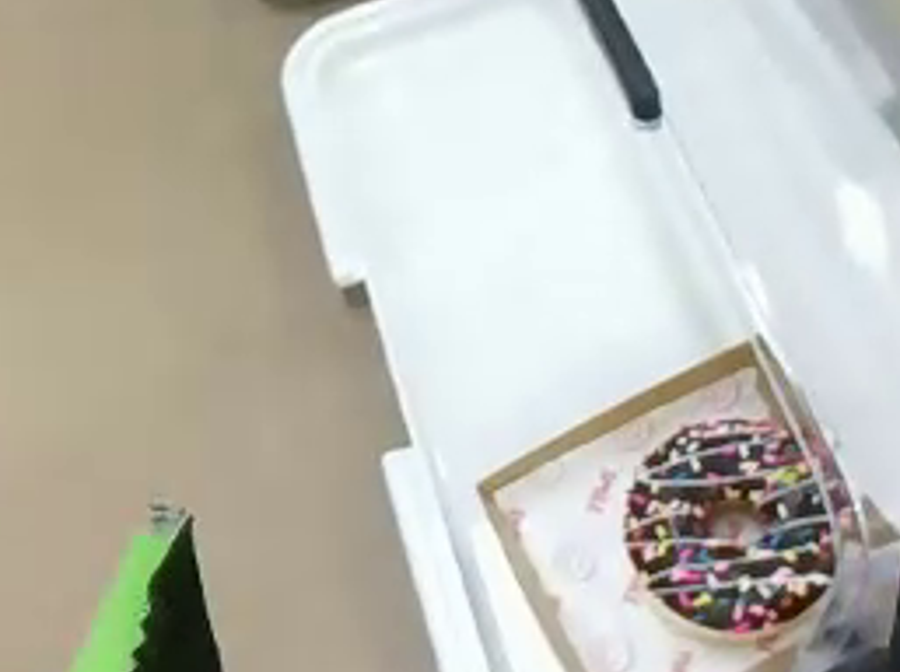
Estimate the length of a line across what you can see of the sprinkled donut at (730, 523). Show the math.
Real span ≈ 9.1 cm
Edges: (679, 433), (776, 627)
Span in the image = √((776 − 679)² + (627 − 433)²) = 217 px
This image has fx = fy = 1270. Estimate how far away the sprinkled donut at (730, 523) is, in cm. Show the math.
Depth = focal length × real span ÷ span in the image = 1270 × 9.1 ÷ 217 = 53.3 cm
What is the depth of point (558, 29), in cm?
71.7
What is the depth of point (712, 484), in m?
0.51
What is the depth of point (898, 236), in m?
0.41
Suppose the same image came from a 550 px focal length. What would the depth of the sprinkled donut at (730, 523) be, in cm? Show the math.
Depth = focal length × real span ÷ span in the image = 550 × 9.1 ÷ 217 = 23.1 cm
